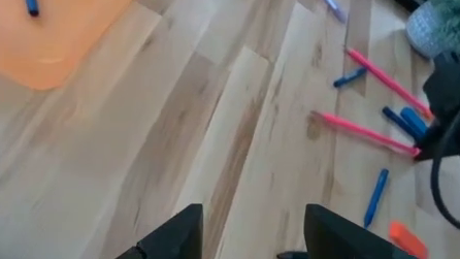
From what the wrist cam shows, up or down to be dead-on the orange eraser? down
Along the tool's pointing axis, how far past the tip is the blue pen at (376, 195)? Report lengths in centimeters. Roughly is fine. 24 cm
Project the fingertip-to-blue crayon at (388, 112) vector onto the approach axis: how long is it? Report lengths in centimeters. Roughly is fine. 35 cm
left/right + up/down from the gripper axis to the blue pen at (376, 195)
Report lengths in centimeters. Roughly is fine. 15 cm right, 10 cm down
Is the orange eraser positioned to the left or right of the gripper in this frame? right
